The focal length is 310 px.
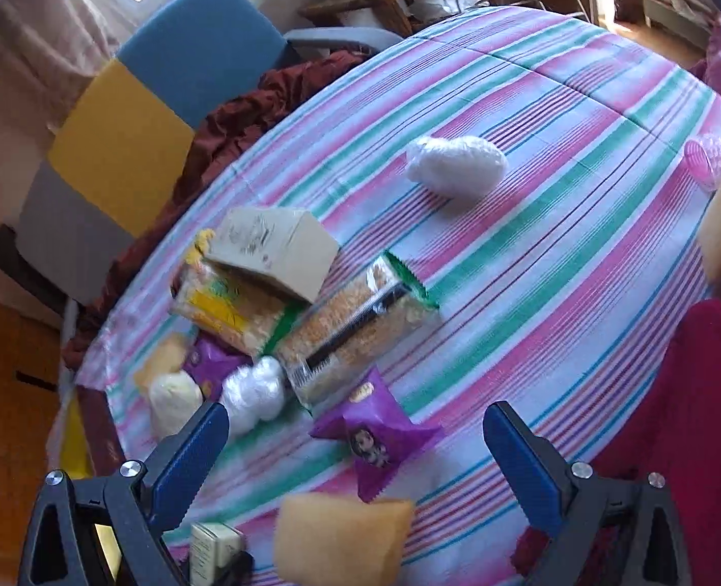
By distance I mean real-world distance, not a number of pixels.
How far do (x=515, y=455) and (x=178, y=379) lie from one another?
22.7cm

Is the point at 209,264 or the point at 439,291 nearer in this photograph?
the point at 439,291

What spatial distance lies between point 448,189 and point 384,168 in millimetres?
78

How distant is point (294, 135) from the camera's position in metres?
0.354

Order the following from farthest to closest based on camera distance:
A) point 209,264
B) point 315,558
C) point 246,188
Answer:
point 246,188 → point 209,264 → point 315,558

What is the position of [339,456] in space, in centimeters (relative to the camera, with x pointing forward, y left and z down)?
(17.6, 1.3, 10.2)

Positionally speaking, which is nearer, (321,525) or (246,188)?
(321,525)

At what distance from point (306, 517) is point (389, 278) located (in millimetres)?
147

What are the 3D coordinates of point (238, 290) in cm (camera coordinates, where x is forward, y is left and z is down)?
(23.4, 9.6, -0.2)

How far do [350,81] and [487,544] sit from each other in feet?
1.639

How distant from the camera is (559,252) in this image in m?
0.166

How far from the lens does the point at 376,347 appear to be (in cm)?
18.1

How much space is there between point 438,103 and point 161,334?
0.402 m

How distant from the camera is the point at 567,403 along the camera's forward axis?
13.2 centimetres

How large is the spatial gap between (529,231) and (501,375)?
3.74 inches

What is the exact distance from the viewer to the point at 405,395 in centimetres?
17.6

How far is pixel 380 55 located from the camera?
0.361m

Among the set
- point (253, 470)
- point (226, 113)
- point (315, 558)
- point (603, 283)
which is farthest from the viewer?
point (226, 113)

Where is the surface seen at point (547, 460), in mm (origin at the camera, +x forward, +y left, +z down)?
(66, -52, 45)

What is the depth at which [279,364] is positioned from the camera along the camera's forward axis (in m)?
0.207

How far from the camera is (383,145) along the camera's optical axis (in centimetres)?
27.6

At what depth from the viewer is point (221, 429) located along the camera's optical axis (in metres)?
0.097

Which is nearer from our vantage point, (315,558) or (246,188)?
(315,558)
